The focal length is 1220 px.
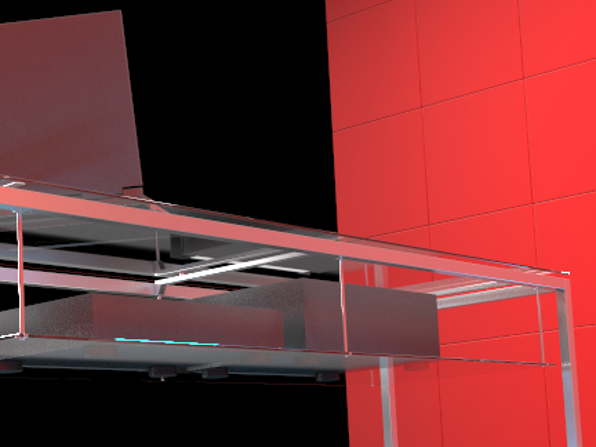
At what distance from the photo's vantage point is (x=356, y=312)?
242 centimetres

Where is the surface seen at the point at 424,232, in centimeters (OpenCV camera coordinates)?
(52, 4, 506)

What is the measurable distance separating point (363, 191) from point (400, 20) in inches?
29.1

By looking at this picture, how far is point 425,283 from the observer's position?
9.15 feet

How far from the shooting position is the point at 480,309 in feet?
15.8

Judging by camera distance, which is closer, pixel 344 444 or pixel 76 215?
pixel 76 215

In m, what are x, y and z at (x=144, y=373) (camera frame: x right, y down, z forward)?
(-0.29, 0.28, 2.31)

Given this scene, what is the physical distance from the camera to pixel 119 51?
1.89 meters

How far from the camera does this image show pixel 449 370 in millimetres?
2642

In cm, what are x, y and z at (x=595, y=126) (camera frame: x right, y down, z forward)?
(112, -37, 457)

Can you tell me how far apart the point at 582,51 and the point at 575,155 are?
15.5 inches

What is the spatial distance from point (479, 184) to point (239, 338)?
2883mm

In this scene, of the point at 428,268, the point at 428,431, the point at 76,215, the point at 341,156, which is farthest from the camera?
the point at 341,156

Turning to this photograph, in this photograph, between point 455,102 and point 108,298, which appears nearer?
point 108,298

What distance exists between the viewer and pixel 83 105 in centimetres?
190

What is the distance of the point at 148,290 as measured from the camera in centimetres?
252

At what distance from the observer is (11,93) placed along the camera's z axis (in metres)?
1.93

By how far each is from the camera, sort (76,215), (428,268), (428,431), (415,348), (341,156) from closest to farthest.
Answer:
1. (76,215)
2. (428,268)
3. (415,348)
4. (428,431)
5. (341,156)

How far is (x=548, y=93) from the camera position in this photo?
4731 mm

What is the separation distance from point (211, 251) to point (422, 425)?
2.86m

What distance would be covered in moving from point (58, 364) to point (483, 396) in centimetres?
296

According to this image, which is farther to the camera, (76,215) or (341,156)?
(341,156)

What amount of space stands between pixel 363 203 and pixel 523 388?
113 centimetres
